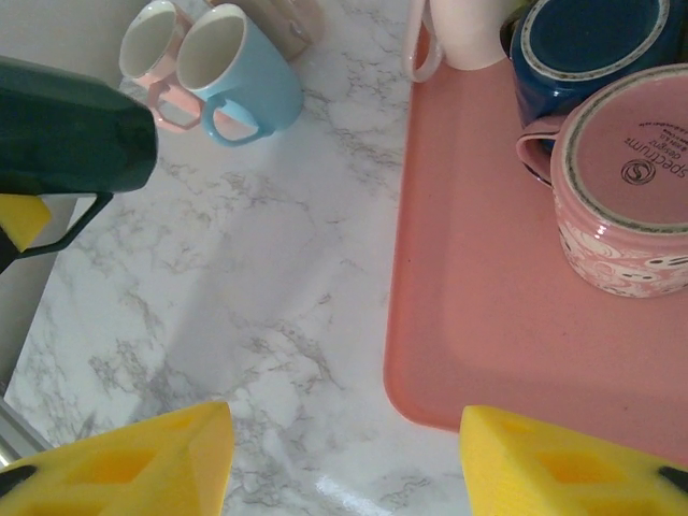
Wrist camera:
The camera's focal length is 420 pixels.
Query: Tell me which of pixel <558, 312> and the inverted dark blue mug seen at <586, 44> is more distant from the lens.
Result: Pixel <558, 312> is deeper.
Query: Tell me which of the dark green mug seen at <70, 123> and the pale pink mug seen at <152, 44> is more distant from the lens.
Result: The pale pink mug is deeper.
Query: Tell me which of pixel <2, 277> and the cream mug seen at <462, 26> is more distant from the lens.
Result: Pixel <2, 277> is deeper.
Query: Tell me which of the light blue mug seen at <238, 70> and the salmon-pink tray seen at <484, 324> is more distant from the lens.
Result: The light blue mug is deeper.
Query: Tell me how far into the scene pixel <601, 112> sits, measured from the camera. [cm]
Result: It's about 18.8 cm away.
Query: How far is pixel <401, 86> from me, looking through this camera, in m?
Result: Approximately 0.386 m.
